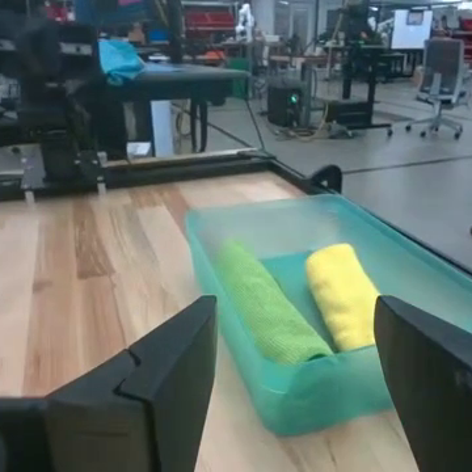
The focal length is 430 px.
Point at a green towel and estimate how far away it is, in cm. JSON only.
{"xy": [290, 342], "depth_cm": 28.4}
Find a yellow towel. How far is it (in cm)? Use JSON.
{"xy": [342, 289], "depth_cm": 37.5}
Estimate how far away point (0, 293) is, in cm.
42.7
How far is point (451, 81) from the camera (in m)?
4.36
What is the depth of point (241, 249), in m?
0.42
